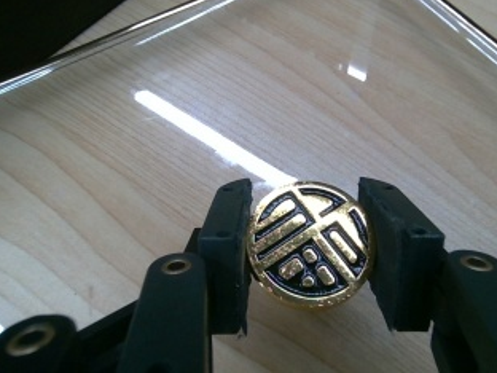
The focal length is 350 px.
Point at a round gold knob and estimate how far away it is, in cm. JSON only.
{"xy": [309, 247], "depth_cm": 8.5}
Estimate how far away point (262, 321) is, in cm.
12.1
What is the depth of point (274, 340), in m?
0.12
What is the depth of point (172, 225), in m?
0.13
